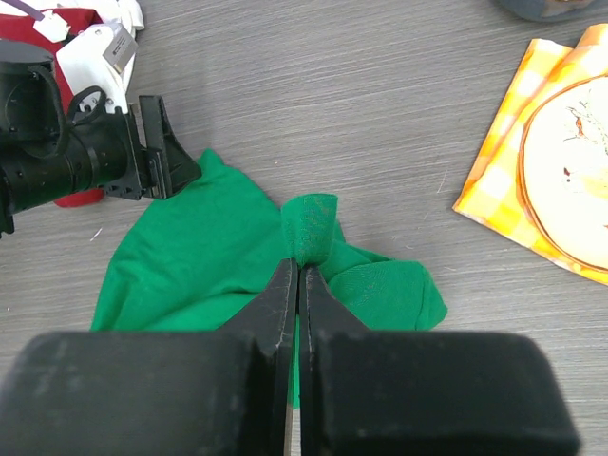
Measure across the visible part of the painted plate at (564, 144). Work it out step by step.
True size ≈ 16.1 cm
Edges: (563, 91), (563, 252)
Size in pixels = 252 − 91 = 161 px
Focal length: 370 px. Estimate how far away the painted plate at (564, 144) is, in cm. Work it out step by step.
Distance from the camera = focal length × true size / size in pixels = 370 × 16.1 / 161 = 37.0 cm
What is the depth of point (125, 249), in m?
0.46
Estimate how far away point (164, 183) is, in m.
0.37
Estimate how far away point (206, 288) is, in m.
0.43
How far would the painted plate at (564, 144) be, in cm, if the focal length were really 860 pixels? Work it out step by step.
Distance from the camera = focal length × true size / size in pixels = 860 × 16.1 / 161 = 86.0 cm
